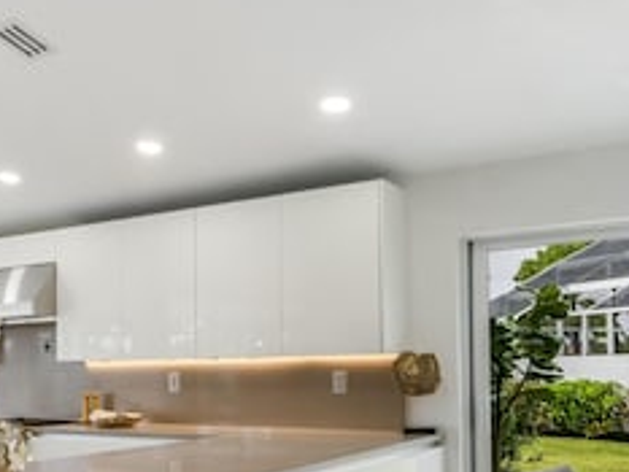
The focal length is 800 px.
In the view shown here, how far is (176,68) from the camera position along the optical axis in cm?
364

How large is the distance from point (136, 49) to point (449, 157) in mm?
1795

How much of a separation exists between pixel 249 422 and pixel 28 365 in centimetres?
199

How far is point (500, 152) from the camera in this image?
4473 millimetres

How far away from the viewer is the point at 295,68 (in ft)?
11.9

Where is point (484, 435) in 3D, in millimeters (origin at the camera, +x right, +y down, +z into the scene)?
(898, 1108, 4544)

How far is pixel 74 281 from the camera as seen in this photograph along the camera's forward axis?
5154 millimetres

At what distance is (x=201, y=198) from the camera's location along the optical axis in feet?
16.7

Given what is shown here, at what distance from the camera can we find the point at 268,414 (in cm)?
484

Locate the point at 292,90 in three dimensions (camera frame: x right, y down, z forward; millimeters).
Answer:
(-130, -632, 3797)

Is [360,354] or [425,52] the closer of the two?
[425,52]

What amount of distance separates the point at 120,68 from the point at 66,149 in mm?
984

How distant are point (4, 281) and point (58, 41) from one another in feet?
8.08

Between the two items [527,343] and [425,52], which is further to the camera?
[527,343]

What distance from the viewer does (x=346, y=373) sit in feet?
15.2

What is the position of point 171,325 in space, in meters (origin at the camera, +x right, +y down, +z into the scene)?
(-0.87, 0.54, 4.77)

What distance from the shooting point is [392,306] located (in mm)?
4412

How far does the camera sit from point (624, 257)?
448 centimetres

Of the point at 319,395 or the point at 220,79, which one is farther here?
the point at 319,395

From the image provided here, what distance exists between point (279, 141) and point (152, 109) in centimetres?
68

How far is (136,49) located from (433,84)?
1282 millimetres
